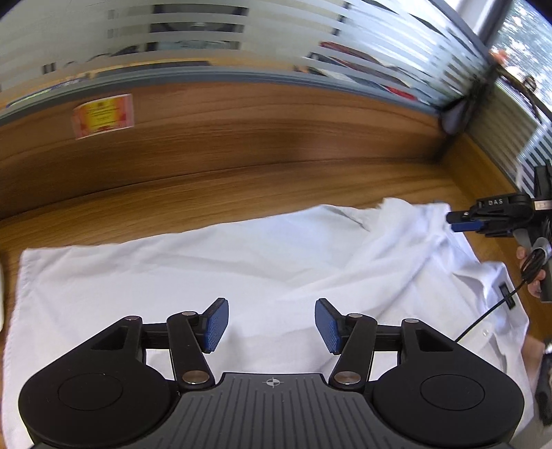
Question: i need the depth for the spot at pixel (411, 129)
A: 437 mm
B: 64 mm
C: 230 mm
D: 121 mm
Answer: A

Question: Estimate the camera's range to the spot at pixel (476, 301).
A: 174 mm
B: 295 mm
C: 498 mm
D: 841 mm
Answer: B

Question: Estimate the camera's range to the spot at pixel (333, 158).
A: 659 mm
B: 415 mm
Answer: B

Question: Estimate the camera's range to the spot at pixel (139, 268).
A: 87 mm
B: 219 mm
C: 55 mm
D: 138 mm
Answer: B

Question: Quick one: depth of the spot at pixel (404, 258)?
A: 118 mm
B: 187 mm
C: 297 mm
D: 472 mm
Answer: C

